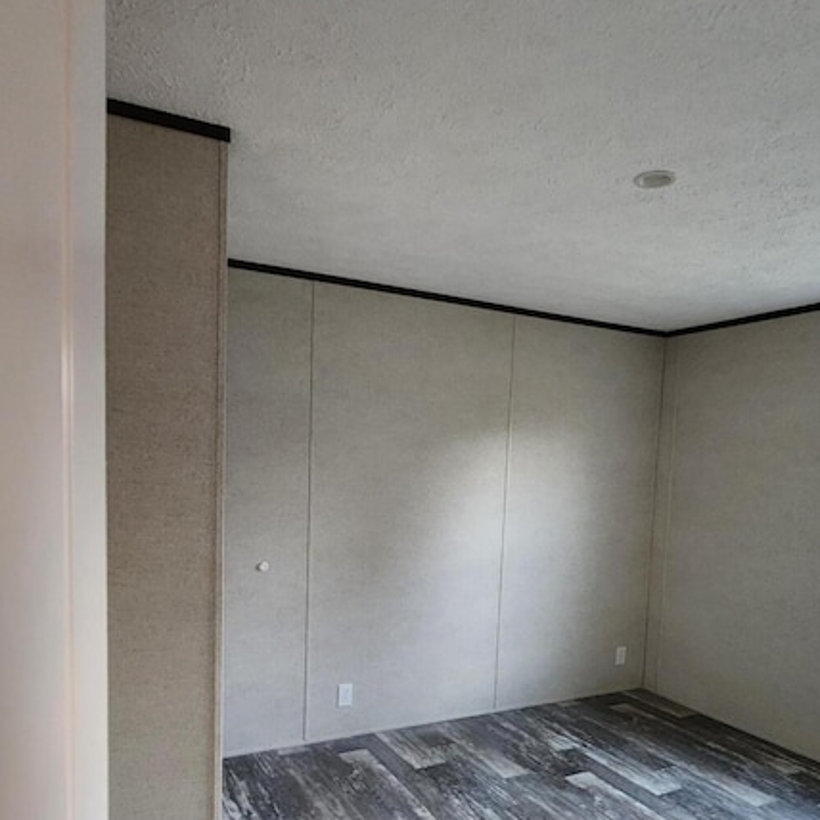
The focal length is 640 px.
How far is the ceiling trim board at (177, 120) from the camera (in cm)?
170.2
